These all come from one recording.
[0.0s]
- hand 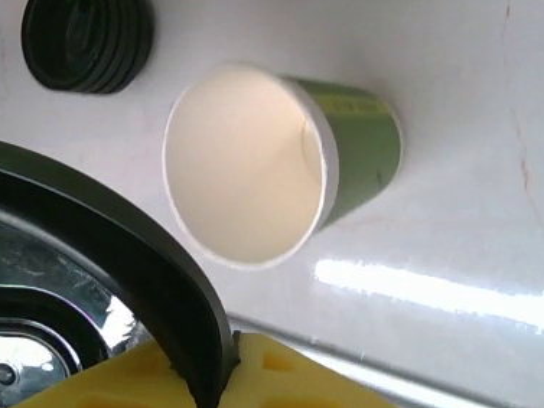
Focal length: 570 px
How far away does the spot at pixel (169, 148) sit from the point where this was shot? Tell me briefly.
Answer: The spot at pixel (169, 148) sits 10.4 inches from the camera.
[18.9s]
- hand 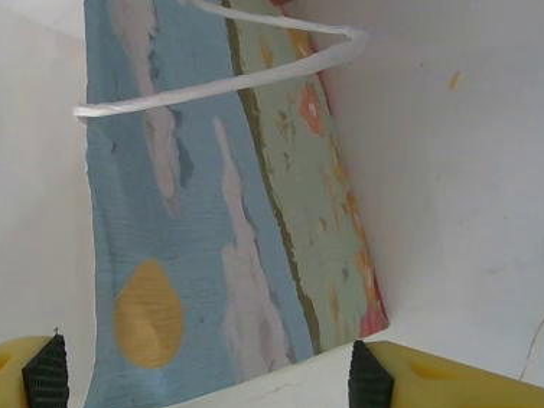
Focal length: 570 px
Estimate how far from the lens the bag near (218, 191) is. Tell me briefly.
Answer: The bag near (218, 191) sits 8.4 inches from the camera.
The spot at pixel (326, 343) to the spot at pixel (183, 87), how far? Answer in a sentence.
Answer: The Euclidean distance from the spot at pixel (326, 343) to the spot at pixel (183, 87) measures 5.5 inches.
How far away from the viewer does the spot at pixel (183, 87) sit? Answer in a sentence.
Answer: The spot at pixel (183, 87) has a depth from the camera of 8.2 inches.
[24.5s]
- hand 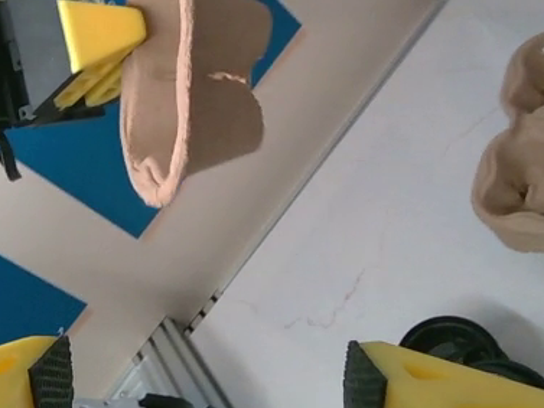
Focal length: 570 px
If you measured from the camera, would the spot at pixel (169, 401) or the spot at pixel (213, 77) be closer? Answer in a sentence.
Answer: Of the spot at pixel (169, 401) and the spot at pixel (213, 77), the shallower in depth is the spot at pixel (213, 77).
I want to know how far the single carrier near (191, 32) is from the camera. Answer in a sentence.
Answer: From the look of it, the single carrier near (191, 32) is 7.5 inches from the camera.
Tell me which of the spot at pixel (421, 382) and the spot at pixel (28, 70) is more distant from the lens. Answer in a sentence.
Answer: Looking at the spot at pixel (421, 382) and the spot at pixel (28, 70), the one further back is the spot at pixel (28, 70).
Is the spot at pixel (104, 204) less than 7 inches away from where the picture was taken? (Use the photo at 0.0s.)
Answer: yes
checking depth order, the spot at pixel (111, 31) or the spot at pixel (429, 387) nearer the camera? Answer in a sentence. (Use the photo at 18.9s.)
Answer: Of the spot at pixel (111, 31) and the spot at pixel (429, 387), the camera is closer to the spot at pixel (429, 387).
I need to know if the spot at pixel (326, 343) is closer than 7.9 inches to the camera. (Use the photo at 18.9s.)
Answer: no
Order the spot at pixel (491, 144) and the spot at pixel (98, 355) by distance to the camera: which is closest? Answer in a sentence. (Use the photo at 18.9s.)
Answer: Of the spot at pixel (98, 355) and the spot at pixel (491, 144), the one nearer the lens is the spot at pixel (98, 355).
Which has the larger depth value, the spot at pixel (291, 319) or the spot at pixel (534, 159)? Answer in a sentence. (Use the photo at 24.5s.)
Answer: Between the spot at pixel (291, 319) and the spot at pixel (534, 159), the object deeper in the scene is the spot at pixel (291, 319).
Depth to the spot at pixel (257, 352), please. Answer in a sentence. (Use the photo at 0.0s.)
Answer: The scene depth at the spot at pixel (257, 352) is 3.3 inches.
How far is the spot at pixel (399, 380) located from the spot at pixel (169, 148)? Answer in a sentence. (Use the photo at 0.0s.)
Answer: The direct distance between the spot at pixel (399, 380) and the spot at pixel (169, 148) works out to 7.5 inches.
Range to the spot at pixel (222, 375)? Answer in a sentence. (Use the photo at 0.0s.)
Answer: The estimated depth of the spot at pixel (222, 375) from the camera is 3.0 inches.
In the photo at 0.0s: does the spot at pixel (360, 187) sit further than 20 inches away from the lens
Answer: no
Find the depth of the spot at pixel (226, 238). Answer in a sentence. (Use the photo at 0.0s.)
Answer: In camera coordinates, the spot at pixel (226, 238) has a depth of 10.5 inches.
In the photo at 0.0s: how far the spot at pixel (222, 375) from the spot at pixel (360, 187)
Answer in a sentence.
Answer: The segment joining the spot at pixel (222, 375) and the spot at pixel (360, 187) has a length of 7.4 inches.
